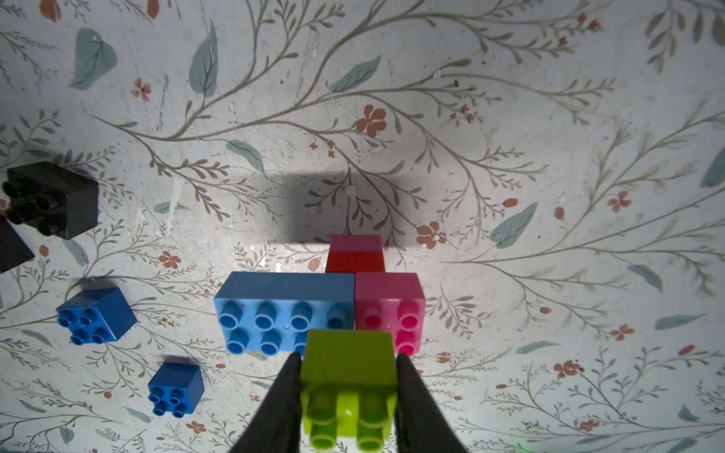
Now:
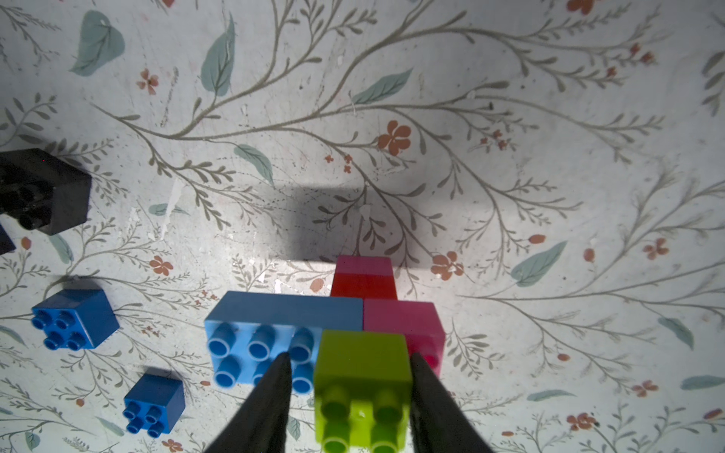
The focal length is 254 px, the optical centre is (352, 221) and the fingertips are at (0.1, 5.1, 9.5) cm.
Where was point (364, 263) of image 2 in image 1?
[354, 241]
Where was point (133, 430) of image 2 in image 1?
[159, 413]
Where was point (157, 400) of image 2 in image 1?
[178, 384]
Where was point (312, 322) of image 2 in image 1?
[310, 297]
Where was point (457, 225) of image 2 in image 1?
[437, 197]
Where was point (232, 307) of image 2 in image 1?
[237, 286]
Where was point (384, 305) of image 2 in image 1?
[373, 278]
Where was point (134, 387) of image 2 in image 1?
[155, 375]
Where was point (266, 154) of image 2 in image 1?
[255, 147]
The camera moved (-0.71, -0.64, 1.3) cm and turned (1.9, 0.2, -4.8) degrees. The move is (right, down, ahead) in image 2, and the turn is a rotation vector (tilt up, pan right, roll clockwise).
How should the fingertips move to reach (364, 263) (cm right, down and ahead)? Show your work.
Match in image 1: (354, 241)
Lens distortion: small, but non-square pixels can throw off triangulation
Estimated depth ≈ 14.5 cm
Right of the camera ≈ 0.7 cm
Down from the camera ≈ 2.2 cm
From the fingertips = (right, down, depth) - fingertips = (0.7, 2.2, 14.5) - (0.1, 5.1, 9.5) = (0.6, -2.9, 5.0) cm
Between the fingers? no
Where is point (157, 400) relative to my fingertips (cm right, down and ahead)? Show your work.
Match in image 1: (178, 384)
Lens distortion: small
Without the rotation = (178, 384) rotated by (-1.9, -0.2, 4.8) degrees = (159, 381)
Parallax in y = 381 - 400 = -19 px
Pixels from centre = 381 - 221 = 160 px
Depth = (focal length * move down - pixels from centre * move ahead) / parallax = (254 * (-0.64) - 160 * 1.3) / (-19) = (-162.56 - 208) / (-19) = -370.56 / (-19) = 19.5 cm
Right of the camera ≈ -15.0 cm
Down from the camera ≈ 12.8 cm
From the fingertips = (right, down, depth) - fingertips = (-15.0, 12.8, 19.5) - (0.1, 5.1, 9.5) = (-15.1, 7.7, 10.0) cm
Between the fingers? no
